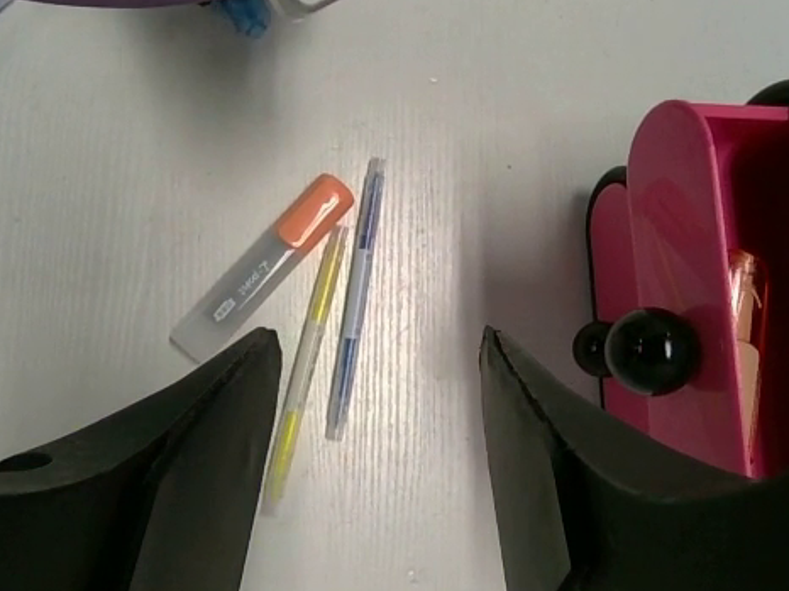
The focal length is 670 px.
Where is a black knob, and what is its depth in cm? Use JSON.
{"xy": [652, 347], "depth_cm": 22.0}
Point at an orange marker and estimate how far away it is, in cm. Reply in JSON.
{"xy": [242, 288], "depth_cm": 33.5}
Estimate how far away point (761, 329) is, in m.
0.25
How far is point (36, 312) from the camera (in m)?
0.32
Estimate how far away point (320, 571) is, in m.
0.34
